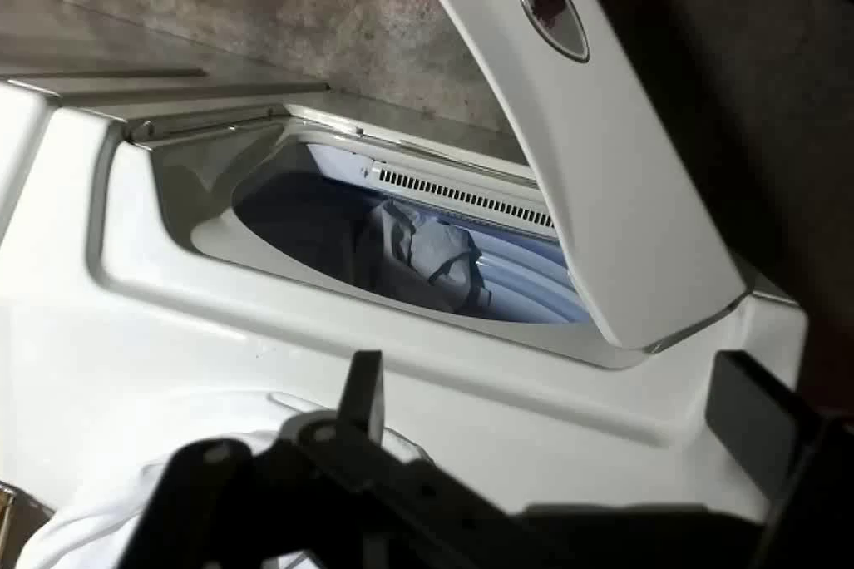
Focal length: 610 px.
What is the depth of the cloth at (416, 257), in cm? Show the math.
Physical size: about 21.8 cm
Opposite edges: (359, 238), (479, 279)
Size in the image = sqrt((479 - 359)^2 + (279 - 238)^2) = 127 px
Depth = focal length * physical size / size in the image = 610 * 21.8 / 127 = 104.7 cm
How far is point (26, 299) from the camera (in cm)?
52.3
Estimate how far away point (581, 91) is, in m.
0.445
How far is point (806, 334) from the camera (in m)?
0.503
